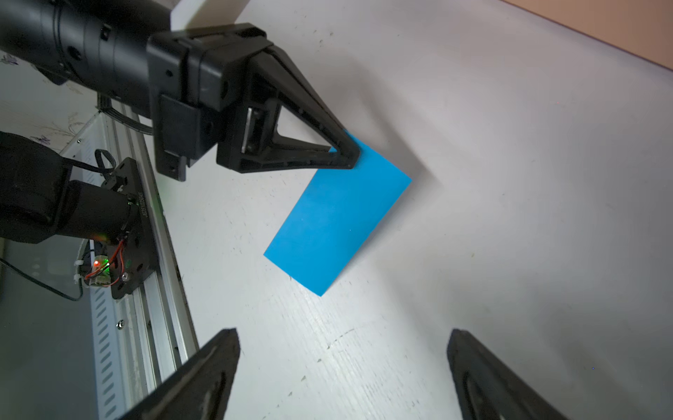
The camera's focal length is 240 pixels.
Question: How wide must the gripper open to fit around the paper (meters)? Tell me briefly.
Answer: It measures about 0.059 m.

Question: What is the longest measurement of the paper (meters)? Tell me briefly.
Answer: About 0.115 m.

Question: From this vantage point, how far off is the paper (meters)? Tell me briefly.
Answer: Roughly 0.181 m.

